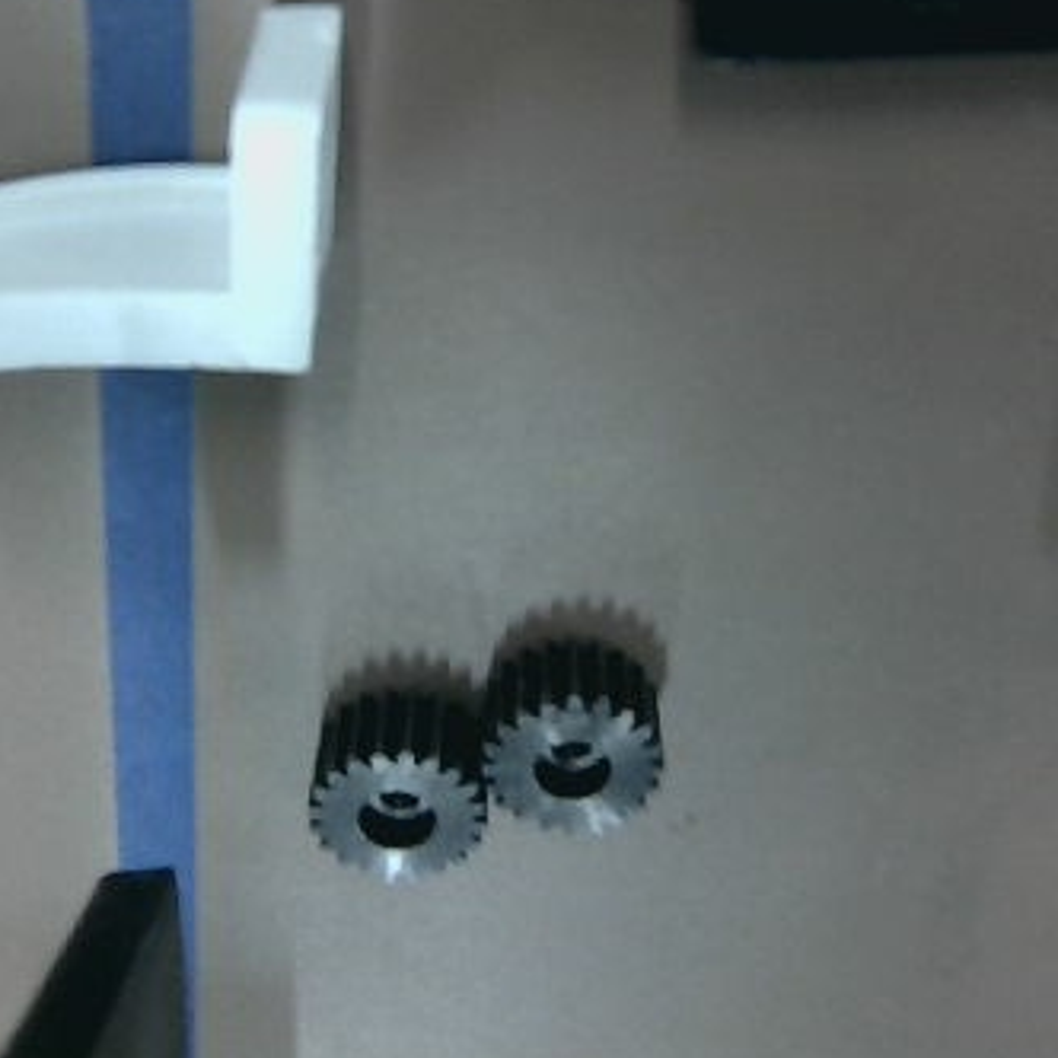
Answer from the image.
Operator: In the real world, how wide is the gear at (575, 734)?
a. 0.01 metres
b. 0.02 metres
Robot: b
